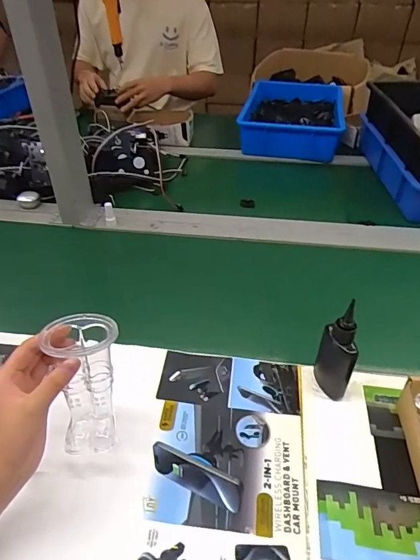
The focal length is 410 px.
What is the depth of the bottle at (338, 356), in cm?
50.1
